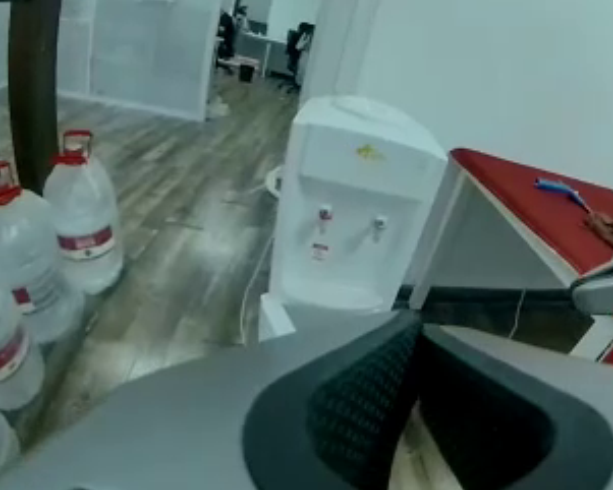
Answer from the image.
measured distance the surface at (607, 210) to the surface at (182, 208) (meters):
1.96
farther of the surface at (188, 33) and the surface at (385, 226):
surface at (188, 33)
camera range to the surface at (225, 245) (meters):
1.55
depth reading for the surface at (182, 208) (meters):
1.74
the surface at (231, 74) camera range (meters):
4.69
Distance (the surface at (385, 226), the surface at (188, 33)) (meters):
2.94
